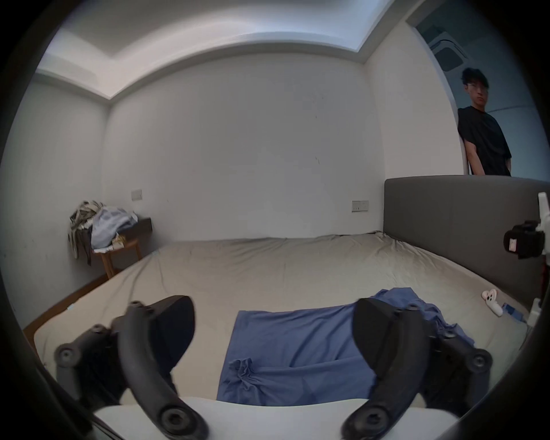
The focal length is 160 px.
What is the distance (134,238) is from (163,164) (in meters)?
0.732

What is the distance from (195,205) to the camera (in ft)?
4.335

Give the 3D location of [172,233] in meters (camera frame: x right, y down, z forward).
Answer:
(-0.987, 0.124, 1.365)

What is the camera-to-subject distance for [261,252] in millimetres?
1063

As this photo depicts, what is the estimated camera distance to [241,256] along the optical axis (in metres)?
1.009

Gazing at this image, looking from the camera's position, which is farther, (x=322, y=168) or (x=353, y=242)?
(x=322, y=168)

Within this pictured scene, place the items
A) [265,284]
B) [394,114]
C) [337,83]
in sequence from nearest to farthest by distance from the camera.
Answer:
[265,284] < [394,114] < [337,83]

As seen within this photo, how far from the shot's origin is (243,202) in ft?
4.330

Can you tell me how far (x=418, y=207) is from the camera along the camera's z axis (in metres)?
0.849

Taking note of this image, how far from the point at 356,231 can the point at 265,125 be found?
1.224m

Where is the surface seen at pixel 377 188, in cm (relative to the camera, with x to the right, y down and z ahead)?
(94.4, -29.7, 129.2)

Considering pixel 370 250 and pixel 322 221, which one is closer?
pixel 370 250

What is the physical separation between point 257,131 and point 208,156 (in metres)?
0.463

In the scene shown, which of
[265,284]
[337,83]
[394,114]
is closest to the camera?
[265,284]

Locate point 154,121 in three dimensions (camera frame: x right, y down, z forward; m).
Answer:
(-1.245, -1.030, 1.169)

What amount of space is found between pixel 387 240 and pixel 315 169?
2.732 ft

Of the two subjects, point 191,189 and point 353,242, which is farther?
point 191,189

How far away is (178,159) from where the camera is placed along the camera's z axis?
1.251 meters

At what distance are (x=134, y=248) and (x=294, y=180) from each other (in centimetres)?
145.3

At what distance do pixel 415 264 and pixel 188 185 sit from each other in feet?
5.784

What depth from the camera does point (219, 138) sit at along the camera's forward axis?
1228mm

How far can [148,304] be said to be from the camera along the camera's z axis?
46.2cm

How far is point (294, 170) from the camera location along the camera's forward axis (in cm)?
127.8
